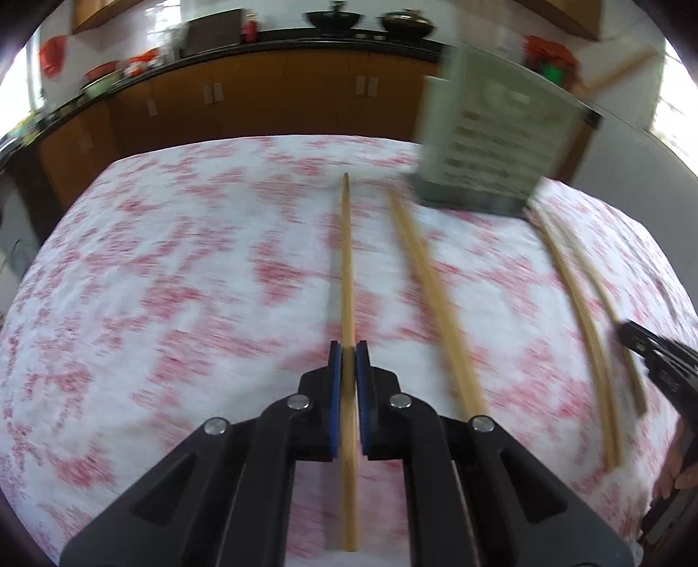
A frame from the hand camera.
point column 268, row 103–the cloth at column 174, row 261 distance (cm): 122.8
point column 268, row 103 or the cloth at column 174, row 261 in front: cloth at column 174, row 261
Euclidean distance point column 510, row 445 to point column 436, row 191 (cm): 19.3
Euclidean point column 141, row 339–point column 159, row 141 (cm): 156.4
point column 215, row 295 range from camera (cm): 13.9
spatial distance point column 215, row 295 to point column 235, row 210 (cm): 7.9
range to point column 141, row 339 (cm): 11.5
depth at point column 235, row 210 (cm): 18.6
